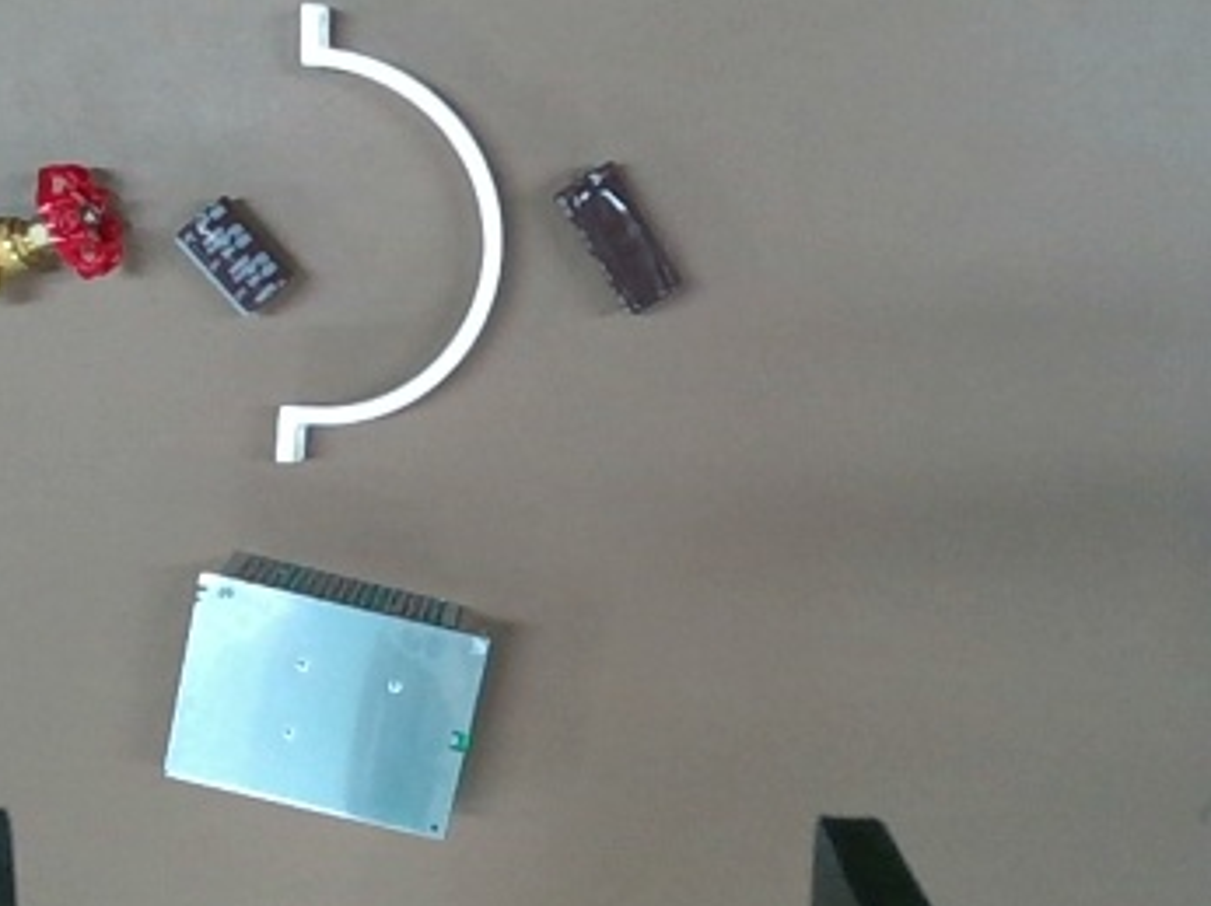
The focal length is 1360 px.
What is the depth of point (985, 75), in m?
0.582
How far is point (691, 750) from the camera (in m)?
0.635
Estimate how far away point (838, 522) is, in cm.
61.5
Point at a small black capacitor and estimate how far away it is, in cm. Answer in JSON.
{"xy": [236, 257], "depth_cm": 58.1}
